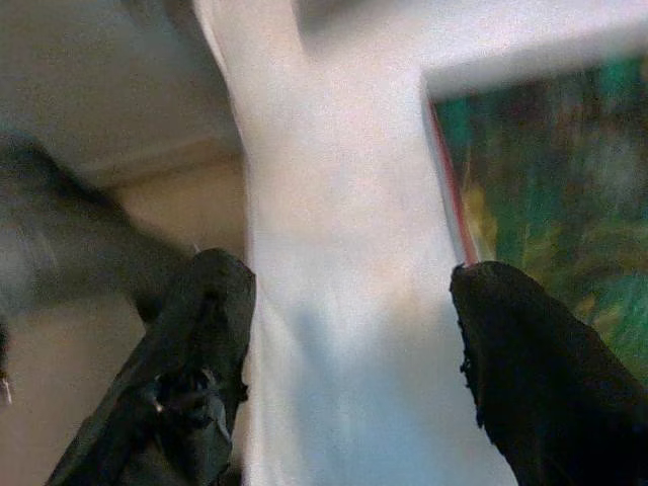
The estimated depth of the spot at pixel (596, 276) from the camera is 13.9 cm.
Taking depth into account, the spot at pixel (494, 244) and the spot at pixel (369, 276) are 5.1 cm apart.
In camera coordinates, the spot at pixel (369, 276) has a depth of 17.5 cm.
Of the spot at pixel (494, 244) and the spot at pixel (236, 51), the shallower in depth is the spot at pixel (494, 244).
